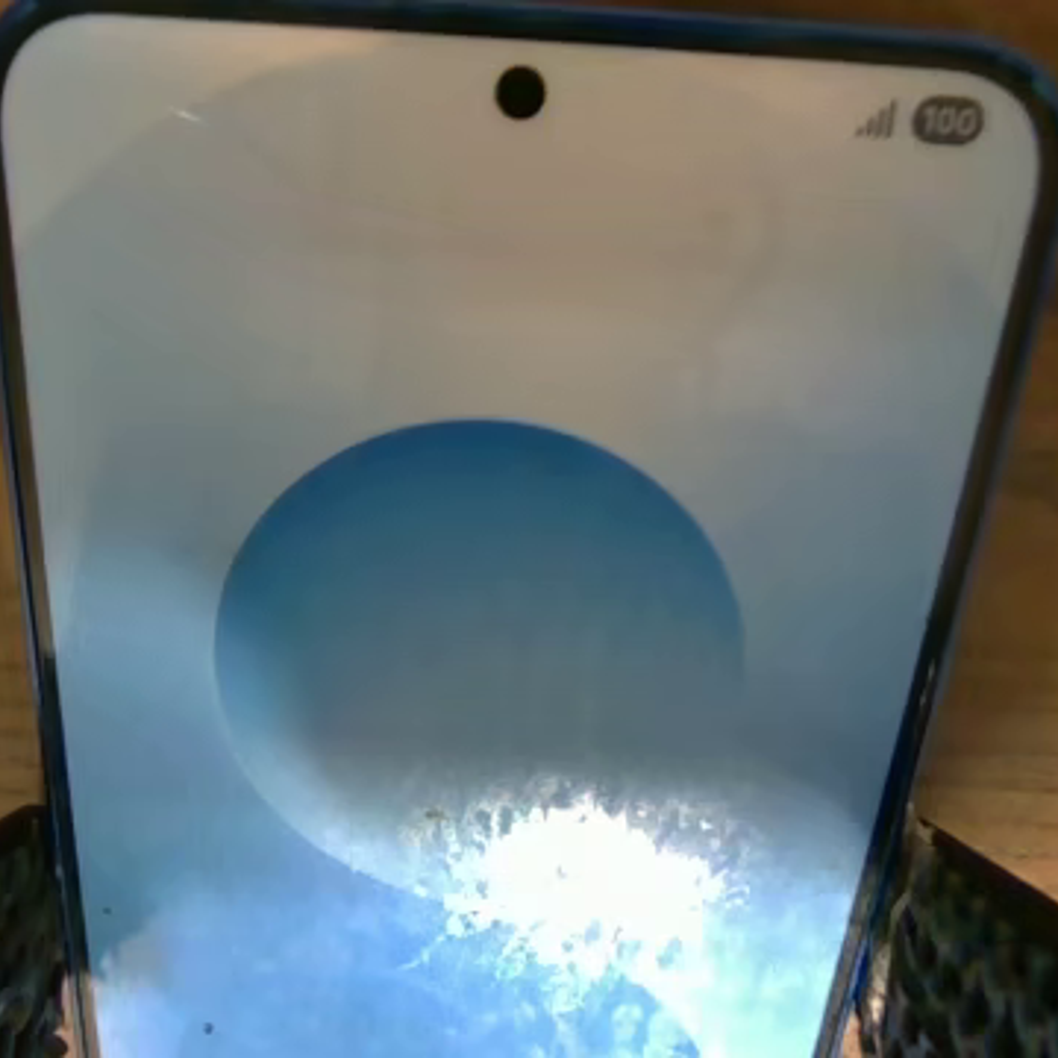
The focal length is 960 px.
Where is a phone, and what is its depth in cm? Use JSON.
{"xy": [515, 298], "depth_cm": 6.8}
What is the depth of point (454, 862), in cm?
8.5
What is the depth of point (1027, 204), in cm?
6.5
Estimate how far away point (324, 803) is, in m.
0.084
